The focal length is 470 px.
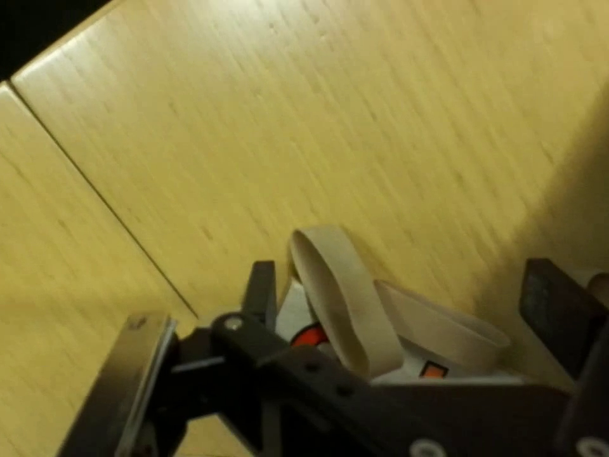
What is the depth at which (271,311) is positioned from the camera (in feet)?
0.434

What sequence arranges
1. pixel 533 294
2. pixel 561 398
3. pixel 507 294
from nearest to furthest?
pixel 561 398, pixel 533 294, pixel 507 294

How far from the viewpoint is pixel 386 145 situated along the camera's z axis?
16.3cm

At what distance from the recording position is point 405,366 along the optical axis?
172 mm

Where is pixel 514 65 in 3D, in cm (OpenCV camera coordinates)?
(7.4, -5.7, 16.1)

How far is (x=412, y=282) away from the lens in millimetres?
173

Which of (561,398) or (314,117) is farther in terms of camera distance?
(314,117)

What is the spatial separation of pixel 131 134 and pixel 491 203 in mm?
129

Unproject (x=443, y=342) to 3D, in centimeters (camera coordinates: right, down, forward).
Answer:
(5.1, 4.2, 16.9)

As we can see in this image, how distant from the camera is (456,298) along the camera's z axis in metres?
0.175

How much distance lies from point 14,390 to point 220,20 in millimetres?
149

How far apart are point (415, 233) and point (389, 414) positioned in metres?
0.100

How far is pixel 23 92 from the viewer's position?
155mm

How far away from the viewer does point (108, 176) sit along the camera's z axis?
0.526ft

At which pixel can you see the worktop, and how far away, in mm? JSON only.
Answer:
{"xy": [358, 127], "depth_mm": 162}

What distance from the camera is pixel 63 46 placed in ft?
0.502

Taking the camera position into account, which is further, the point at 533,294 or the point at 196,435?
the point at 196,435

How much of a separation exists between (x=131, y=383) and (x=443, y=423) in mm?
60

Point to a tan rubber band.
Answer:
[361,305]
